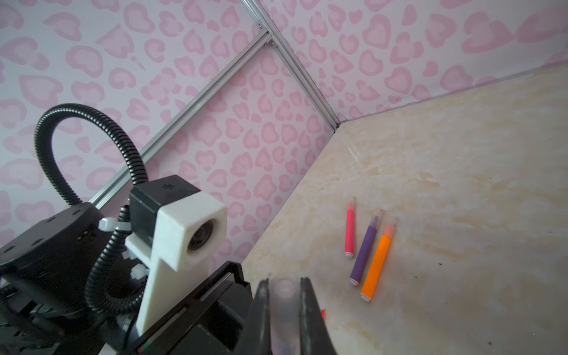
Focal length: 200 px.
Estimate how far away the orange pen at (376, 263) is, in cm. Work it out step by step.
True span ≈ 12.9 cm
Opposite edges: (364, 300), (392, 221)
Apparent span = √((392 - 364)² + (300 - 221)²) = 84 px
Depth = focal length · true span / apparent span = 200 · 12.9 / 84 = 30.7 cm
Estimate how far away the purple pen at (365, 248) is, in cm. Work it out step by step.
True span ≈ 12.3 cm
Opposite edges: (353, 285), (377, 214)
Apparent span = √((377 - 353)² + (285 - 214)²) = 75 px
Depth = focal length · true span / apparent span = 200 · 12.3 / 75 = 32.8 cm
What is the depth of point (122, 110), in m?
0.534
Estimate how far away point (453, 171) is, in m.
0.328
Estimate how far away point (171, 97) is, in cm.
58.2
